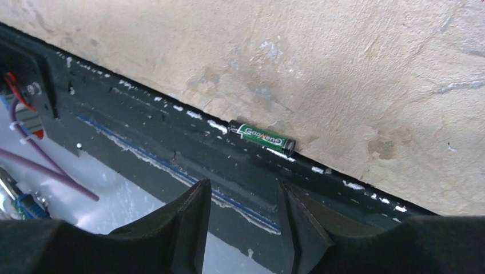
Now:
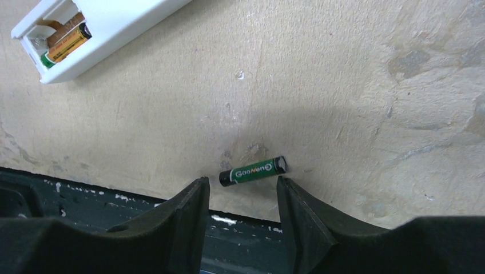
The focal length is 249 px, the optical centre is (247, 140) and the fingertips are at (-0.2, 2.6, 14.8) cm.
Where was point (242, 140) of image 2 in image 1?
[257, 35]
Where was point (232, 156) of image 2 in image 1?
[242, 54]
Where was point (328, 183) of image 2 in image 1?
[339, 107]
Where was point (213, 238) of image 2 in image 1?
[205, 145]
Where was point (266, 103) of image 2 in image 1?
out of view
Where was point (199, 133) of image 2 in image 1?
[212, 19]
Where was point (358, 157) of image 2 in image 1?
[384, 80]
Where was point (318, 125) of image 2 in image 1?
[349, 29]
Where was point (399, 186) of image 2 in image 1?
[421, 126]
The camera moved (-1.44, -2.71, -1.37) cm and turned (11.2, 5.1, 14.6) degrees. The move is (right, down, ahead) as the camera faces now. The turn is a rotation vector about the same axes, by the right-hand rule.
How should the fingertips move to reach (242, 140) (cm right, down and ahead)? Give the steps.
In image 1: (257, 35)
Lens distortion: small
Without the rotation = (257, 35) rotated by (-11.2, -5.1, -14.6) degrees = (216, 91)
Parallax in y = 91 - 140 = -49 px
Pixels from centre = 91 - 140 = -49 px
Depth = (focal length · move down - pixels from centre · move ahead) / parallax = (249 · (-2.71) - (-49) · (-1.37)) / (-49) = (-674.79 - 67.13) / (-49) = -741.92 / (-49) = 15.1 cm
Right of the camera = (x - centre x) · depth / focal length = (242 - 247) · 15.1 / 249 = -0.3 cm
Down from the camera = (y - centre y) · depth / focal length = (140 - 140) · 15.1 / 249 = 0.0 cm
From the fingertips = (right, down, depth) - fingertips = (-0.3, 0.0, 15.1) - (-0.2, 2.6, 14.8) = (-0.1, -2.6, 0.3) cm
Between the fingers? no
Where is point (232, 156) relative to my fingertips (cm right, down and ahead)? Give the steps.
In image 1: (242, 54)
Lens distortion: small
Without the rotation = (242, 54) rotated by (-11.2, -5.1, -14.6) degrees = (206, 111)
Parallax in y = 111 - 156 = -45 px
Pixels from centre = 111 - 140 = -29 px
Depth = (focal length · move down - pixels from centre · move ahead) / parallax = (249 · (-2.71) - (-29) · (-1.37)) / (-45) = (-674.79 - 39.73) / (-45) = -714.52 / (-45) = 15.9 cm
Right of the camera = (x - centre x) · depth / focal length = (232 - 247) · 15.9 / 249 = -1.0 cm
Down from the camera = (y - centre y) · depth / focal length = (156 - 140) · 15.9 / 249 = 1.0 cm
From the fingertips = (right, down, depth) - fingertips = (-1.0, 1.0, 15.9) - (-0.2, 2.6, 14.8) = (-0.8, -1.6, 1.1) cm
Between the fingers? no
